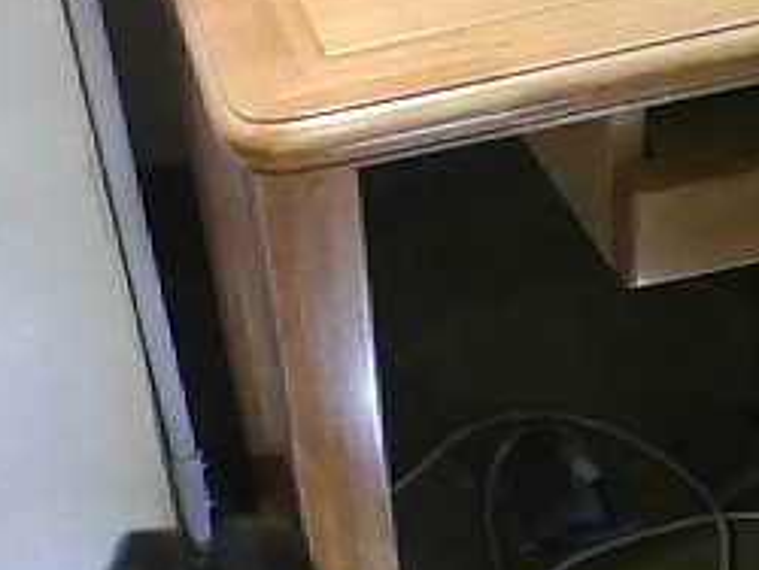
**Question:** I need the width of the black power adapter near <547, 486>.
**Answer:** I'd say 9.8 centimeters.

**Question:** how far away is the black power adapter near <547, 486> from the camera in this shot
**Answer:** I'd say 139.4 centimeters.

